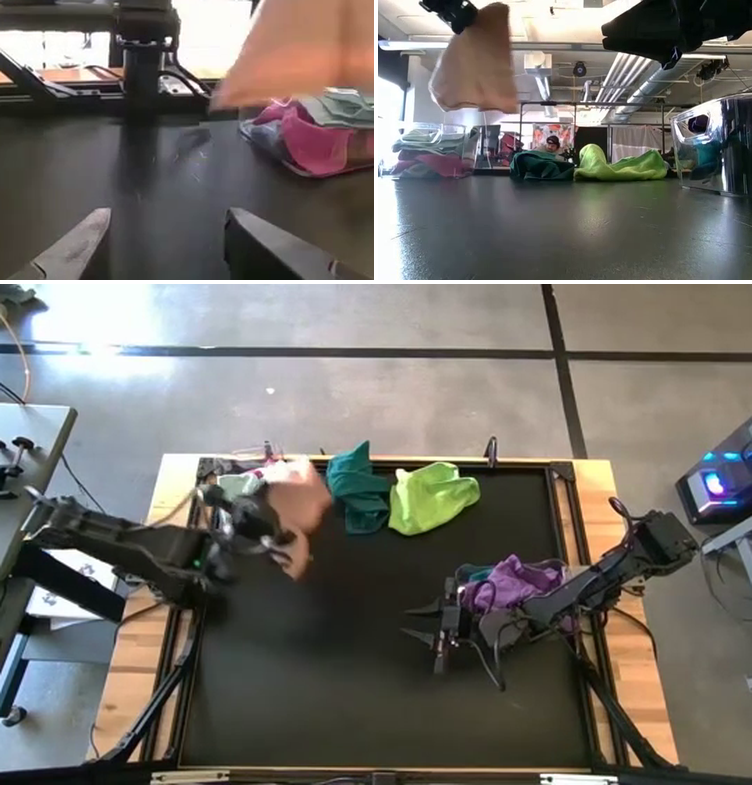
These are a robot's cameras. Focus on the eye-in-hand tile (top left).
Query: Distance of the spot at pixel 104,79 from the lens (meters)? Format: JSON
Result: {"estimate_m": 0.614}
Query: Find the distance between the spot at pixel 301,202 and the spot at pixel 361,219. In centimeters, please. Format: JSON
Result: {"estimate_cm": 5.6}
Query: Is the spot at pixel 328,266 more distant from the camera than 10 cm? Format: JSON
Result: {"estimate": false}
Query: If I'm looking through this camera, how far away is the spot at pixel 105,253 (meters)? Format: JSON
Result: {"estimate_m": 0.086}
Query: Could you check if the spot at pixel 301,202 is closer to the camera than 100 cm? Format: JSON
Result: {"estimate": true}
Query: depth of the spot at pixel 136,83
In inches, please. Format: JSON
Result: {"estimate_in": 22.6}
